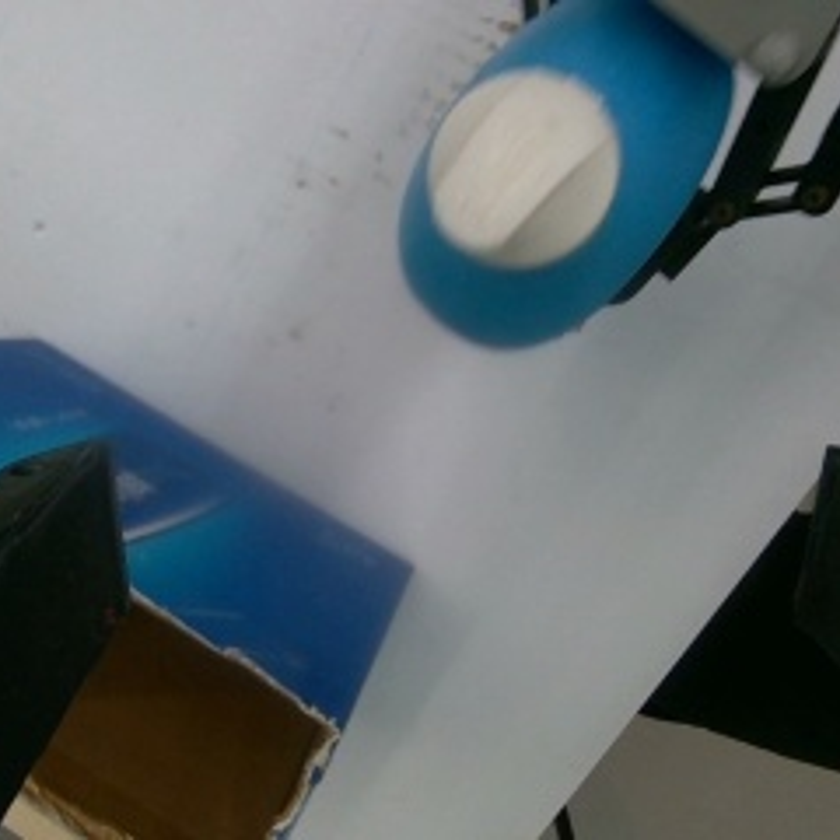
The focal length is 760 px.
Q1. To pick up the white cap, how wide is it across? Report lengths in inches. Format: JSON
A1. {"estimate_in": 1.3}

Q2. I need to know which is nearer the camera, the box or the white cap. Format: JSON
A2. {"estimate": "white cap"}

